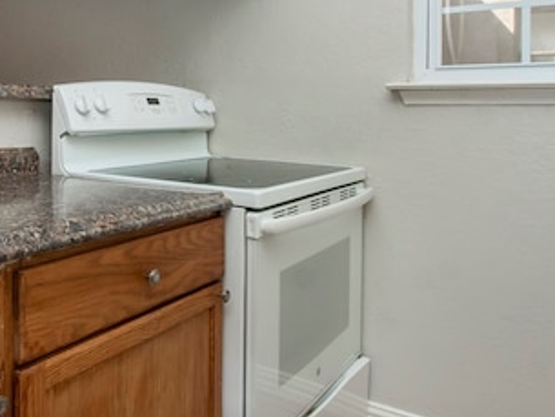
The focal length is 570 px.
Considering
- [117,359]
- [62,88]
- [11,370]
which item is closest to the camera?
[11,370]

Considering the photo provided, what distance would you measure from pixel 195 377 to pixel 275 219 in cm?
38

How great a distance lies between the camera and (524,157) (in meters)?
1.68

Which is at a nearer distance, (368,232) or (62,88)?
(62,88)

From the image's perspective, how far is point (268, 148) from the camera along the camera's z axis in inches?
78.7

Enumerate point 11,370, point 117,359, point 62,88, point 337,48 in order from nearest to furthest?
1. point 11,370
2. point 117,359
3. point 62,88
4. point 337,48

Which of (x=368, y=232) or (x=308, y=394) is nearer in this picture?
(x=308, y=394)

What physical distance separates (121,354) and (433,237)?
110 cm

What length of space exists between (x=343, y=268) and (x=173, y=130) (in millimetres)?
711

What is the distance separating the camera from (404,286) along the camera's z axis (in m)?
1.89

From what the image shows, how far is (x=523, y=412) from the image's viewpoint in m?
1.79

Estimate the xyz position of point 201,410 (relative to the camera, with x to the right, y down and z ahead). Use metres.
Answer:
(-0.17, 0.43, 1.29)

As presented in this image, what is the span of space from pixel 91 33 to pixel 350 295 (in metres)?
1.50

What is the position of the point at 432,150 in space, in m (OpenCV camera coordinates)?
(0.46, -0.18, 1.78)

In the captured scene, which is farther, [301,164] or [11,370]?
[301,164]

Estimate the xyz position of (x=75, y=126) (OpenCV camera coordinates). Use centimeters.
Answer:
(-57, -23, 153)

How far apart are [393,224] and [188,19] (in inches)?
41.4

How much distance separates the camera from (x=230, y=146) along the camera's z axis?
2.07 metres

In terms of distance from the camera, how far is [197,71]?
2.08 metres

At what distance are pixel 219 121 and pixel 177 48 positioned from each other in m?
0.34

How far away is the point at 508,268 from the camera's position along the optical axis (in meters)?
1.75

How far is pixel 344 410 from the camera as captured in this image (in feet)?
5.87

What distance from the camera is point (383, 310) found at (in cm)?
193
